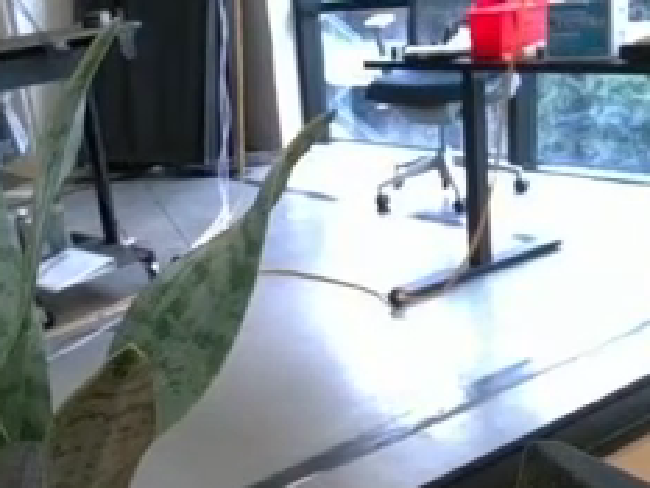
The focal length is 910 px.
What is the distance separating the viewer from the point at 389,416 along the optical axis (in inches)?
94.96

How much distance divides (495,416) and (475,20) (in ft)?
3.918

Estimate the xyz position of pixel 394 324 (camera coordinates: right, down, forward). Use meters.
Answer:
(0.218, 0.271, 3.012)

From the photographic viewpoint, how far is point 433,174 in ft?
15.137

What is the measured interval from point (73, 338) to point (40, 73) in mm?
1005

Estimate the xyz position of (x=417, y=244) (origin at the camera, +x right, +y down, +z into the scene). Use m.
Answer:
(0.357, 0.009, 3.767)

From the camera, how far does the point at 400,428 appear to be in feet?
7.686

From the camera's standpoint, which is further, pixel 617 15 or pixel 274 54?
pixel 274 54

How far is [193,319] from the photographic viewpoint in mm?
223

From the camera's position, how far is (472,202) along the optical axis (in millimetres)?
3401

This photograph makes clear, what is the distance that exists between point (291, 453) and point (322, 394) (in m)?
0.333

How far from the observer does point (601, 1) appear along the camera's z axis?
2530mm

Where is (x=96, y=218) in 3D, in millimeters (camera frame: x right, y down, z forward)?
(-1102, -119, 4256)

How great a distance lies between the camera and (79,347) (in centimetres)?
307.3

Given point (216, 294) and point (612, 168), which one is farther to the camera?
point (612, 168)

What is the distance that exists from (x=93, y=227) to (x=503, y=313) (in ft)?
6.666

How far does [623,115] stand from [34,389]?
4.205 metres

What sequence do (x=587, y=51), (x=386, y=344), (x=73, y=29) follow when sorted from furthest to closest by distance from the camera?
(x=73, y=29), (x=386, y=344), (x=587, y=51)

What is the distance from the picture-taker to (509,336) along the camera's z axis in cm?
285.4

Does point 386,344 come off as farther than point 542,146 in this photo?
No

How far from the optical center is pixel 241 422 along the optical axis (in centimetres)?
244.5

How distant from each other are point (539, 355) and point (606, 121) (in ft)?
6.031

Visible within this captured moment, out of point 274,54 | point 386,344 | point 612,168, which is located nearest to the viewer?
point 386,344
